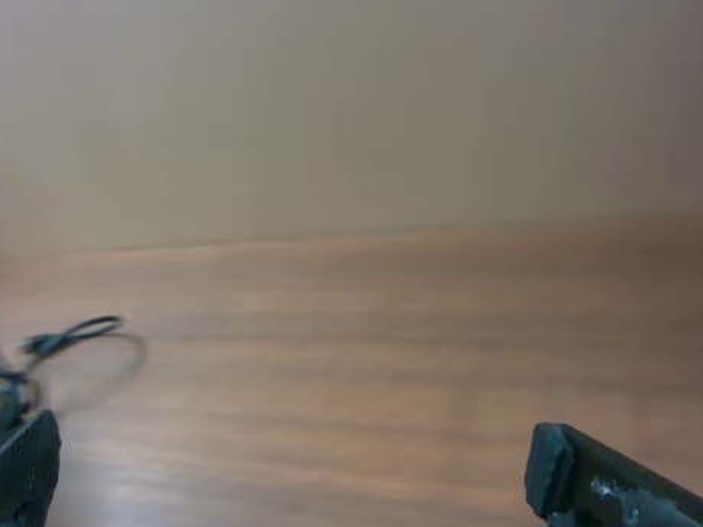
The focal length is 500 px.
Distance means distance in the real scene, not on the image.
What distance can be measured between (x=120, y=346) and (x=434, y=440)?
0.33m

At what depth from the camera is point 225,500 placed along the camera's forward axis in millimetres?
306

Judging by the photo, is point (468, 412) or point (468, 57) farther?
point (468, 57)

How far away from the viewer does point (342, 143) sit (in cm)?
60.2

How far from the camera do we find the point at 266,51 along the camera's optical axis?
22.32 inches

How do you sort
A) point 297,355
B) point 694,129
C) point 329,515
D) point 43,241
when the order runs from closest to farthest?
point 329,515 < point 297,355 < point 694,129 < point 43,241

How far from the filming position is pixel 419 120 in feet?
1.89

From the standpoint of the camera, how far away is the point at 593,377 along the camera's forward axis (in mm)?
364

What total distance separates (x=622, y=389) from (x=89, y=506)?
362 mm

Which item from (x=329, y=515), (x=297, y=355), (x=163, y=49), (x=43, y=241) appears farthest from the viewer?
(x=43, y=241)

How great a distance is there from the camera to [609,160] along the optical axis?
561 millimetres

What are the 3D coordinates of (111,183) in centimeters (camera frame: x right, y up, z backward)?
(-34.5, 11.5, -68.5)

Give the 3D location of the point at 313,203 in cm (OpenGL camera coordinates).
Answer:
(-5.1, 7.7, -64.5)

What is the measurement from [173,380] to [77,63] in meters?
0.46

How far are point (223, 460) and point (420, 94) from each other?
427 mm

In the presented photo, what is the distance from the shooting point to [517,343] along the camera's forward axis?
1.339 ft

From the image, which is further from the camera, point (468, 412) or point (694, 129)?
point (694, 129)

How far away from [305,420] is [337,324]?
0.12 m

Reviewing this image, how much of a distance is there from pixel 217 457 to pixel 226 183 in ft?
1.32

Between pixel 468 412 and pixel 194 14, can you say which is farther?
pixel 194 14

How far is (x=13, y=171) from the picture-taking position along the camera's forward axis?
70.6cm

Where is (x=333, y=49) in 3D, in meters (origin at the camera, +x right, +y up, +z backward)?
(-0.022, 0.238, -0.555)

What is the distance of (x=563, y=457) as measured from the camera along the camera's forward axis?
9.1 centimetres
